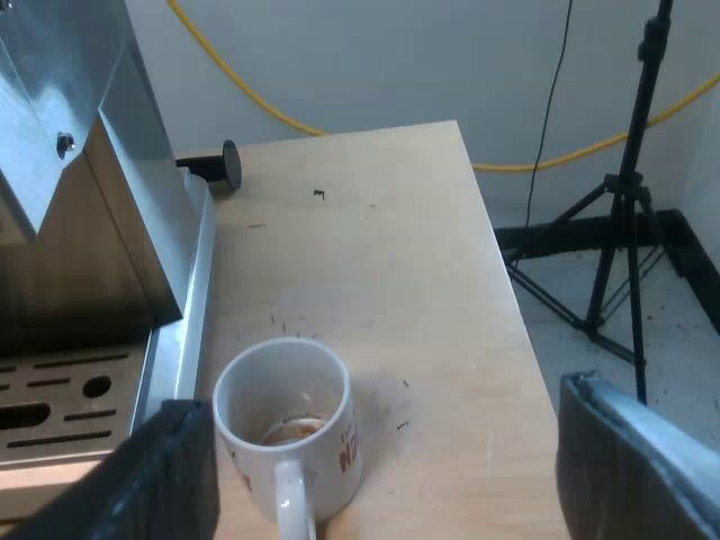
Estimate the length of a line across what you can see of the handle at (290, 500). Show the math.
True size ≈ 1.6 cm
Opposite edges: (276, 502), (306, 499)
Apparent size = sqrt((306 - 276)^2 + (502 - 499)^2) = 30 px
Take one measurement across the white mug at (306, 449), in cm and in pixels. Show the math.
True size ≈ 11.9 cm
Opposite edges: (256, 346), (336, 511)
Apparent size = sqrt((336 - 256)^2 + (511 - 346)^2) = 183 px
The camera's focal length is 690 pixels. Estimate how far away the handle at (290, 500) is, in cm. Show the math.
Depth = focal length * true size / apparent size = 690 * 1.6 / 30 = 36.8 cm
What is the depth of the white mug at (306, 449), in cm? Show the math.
Depth = focal length * true size / apparent size = 690 * 11.9 / 183 = 44.9 cm
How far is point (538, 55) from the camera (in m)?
1.26
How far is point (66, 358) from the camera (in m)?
0.49
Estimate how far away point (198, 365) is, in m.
0.55
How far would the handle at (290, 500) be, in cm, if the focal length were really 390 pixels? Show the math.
Depth = focal length * true size / apparent size = 390 * 1.6 / 30 = 20.8 cm
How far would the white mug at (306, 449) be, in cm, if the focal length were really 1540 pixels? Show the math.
Depth = focal length * true size / apparent size = 1540 * 11.9 / 183 = 100.1 cm
